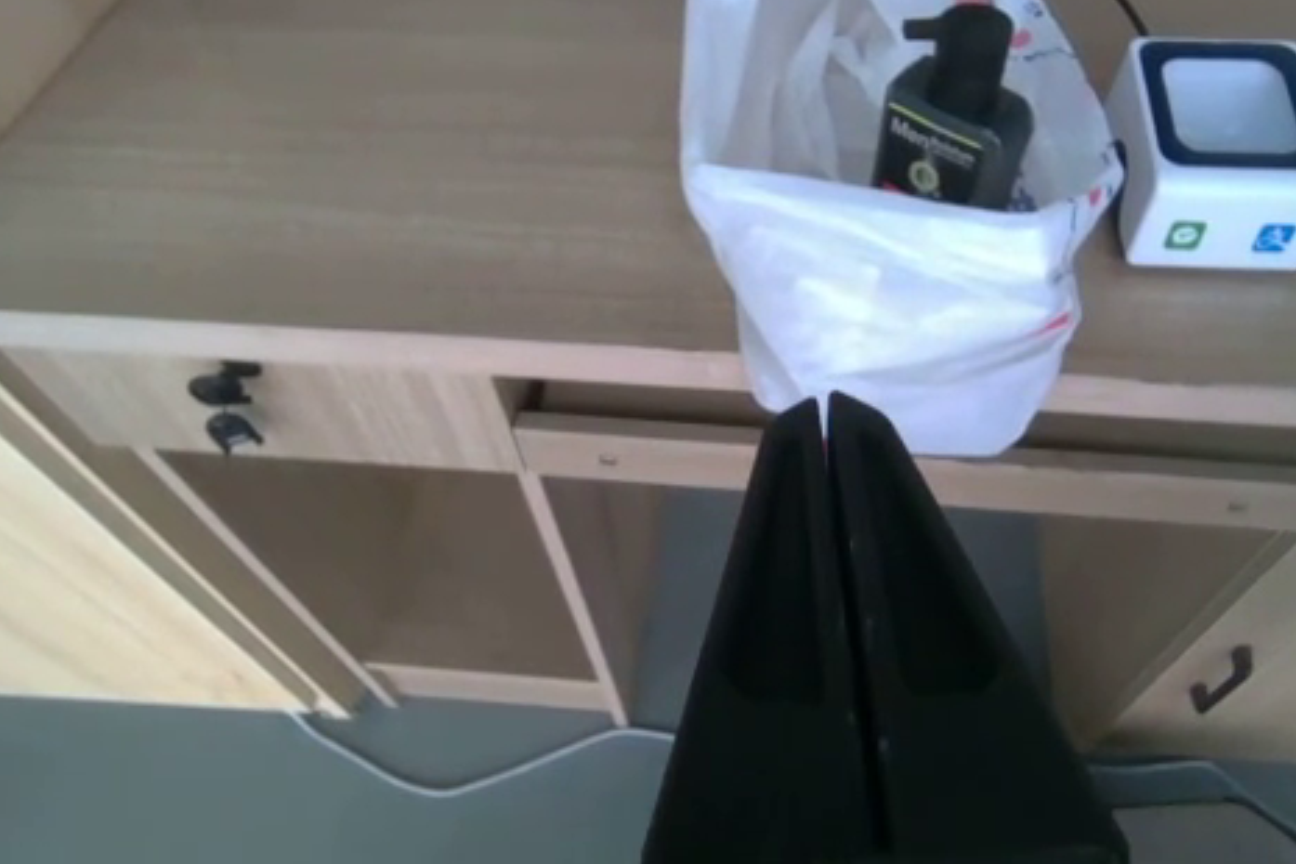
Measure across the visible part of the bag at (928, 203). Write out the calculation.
Physical size ~ 17.2 cm
Edge pixels: (687, 203), (1110, 203)
Size in the image = 1110 - 687 = 423 px
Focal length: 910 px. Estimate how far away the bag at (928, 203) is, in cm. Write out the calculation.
Depth = focal length * physical size / size in the image = 910 * 17.2 / 423 = 37.0 cm
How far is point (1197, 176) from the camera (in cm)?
42.0
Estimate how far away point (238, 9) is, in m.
0.598
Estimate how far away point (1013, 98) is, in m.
0.384
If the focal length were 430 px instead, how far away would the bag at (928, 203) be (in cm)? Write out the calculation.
Depth = focal length * physical size / size in the image = 430 * 17.2 / 423 = 17.5 cm
